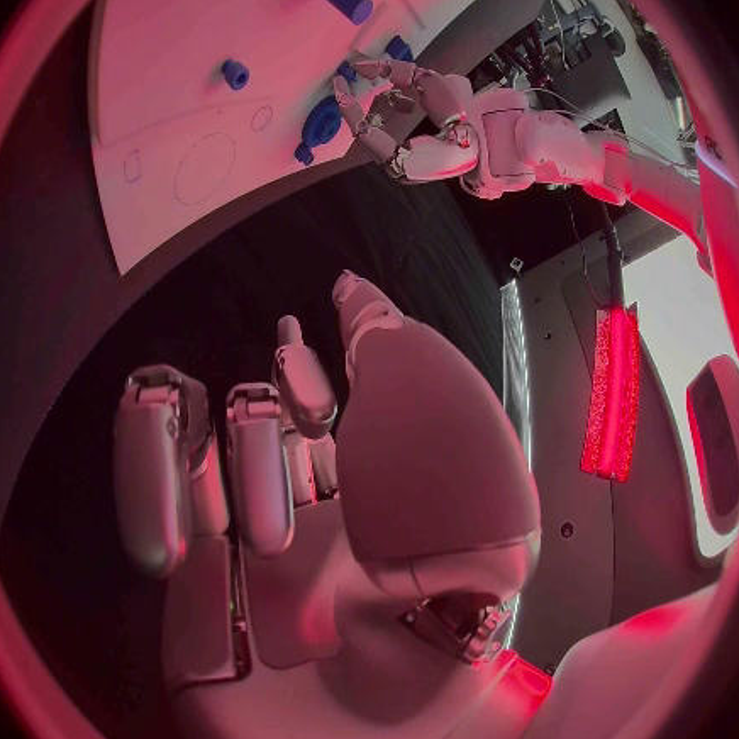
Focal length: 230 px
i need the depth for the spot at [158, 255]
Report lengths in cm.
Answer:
17.6 cm
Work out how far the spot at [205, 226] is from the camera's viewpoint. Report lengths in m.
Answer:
0.222 m
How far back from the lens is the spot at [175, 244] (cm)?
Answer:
19.2 cm
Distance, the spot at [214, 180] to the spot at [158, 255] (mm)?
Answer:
102 mm
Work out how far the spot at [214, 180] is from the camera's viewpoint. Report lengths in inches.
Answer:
6.2 in
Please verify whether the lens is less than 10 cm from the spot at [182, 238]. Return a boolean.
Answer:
False
